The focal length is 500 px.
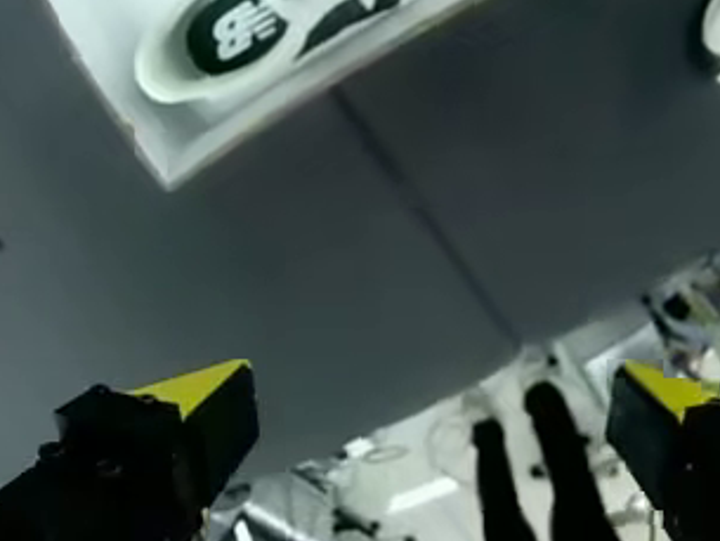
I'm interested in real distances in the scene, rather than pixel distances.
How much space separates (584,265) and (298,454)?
427 mm

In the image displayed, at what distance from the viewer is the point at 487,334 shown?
50.7 centimetres

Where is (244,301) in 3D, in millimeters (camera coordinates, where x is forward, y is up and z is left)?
(493, -33, 116)

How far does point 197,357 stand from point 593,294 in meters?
0.435

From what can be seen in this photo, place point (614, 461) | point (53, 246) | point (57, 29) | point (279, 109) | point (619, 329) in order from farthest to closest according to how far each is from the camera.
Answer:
1. point (614, 461)
2. point (619, 329)
3. point (53, 246)
4. point (57, 29)
5. point (279, 109)

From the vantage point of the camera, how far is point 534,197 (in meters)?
0.420

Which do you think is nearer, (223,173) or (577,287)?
(223,173)

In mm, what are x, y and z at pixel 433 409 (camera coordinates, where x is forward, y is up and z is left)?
(1667, -486, -237)

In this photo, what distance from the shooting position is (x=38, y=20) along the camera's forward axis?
0.346m

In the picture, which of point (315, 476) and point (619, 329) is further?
point (315, 476)

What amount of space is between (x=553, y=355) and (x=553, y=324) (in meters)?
1.004

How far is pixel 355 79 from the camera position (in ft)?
1.217

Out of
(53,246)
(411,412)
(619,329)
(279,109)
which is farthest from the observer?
(619,329)

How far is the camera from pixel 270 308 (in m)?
0.496

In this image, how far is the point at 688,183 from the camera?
40.5 cm

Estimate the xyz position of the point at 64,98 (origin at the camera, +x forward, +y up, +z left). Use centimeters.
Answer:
(38.5, 14.2, 28.1)

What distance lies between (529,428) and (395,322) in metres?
1.383

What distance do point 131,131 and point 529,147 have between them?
1.032 feet

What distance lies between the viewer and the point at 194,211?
440mm

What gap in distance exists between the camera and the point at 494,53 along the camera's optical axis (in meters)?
0.353

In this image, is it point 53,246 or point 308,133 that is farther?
point 53,246

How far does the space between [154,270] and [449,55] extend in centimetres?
34.9

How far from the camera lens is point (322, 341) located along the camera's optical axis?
0.517 m
